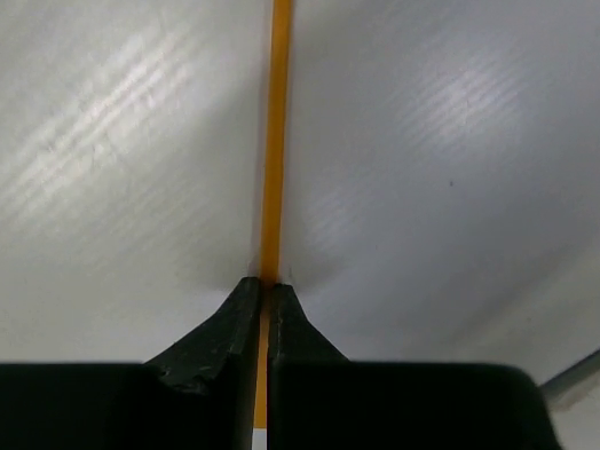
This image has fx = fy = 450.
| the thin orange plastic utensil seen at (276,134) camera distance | 129mm. |
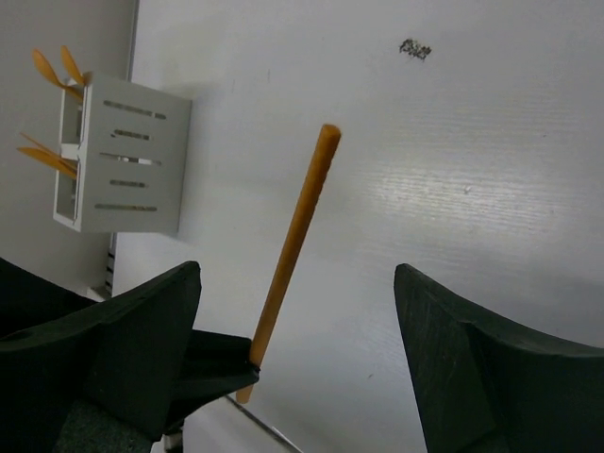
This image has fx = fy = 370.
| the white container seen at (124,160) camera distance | 460mm. |
